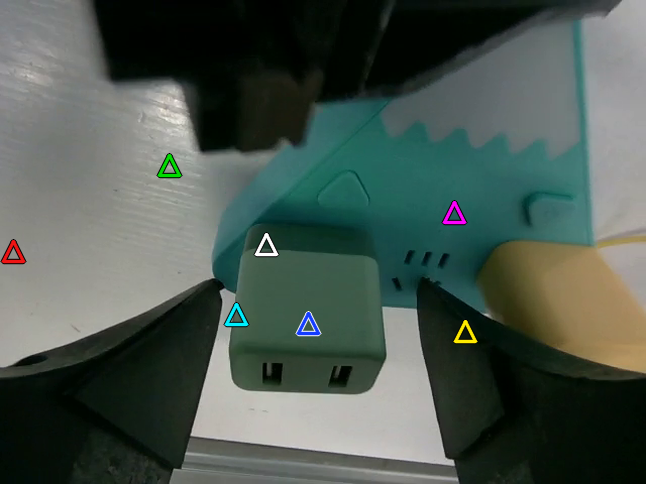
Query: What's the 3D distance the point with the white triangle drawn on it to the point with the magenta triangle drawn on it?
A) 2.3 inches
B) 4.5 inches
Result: A
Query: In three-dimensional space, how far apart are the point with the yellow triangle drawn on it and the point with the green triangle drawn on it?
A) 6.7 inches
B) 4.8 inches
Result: B
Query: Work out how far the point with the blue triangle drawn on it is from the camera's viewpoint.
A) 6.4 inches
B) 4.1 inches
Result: B
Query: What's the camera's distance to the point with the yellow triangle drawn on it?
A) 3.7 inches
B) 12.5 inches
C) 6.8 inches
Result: A
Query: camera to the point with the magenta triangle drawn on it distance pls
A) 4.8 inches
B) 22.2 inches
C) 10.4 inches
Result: A
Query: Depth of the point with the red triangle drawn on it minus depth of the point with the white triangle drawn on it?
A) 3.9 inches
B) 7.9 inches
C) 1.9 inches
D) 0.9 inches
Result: C
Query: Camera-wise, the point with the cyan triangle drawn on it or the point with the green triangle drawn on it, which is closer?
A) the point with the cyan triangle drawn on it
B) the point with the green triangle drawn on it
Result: A
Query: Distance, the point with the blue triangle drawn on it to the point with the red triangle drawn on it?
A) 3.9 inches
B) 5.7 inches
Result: B
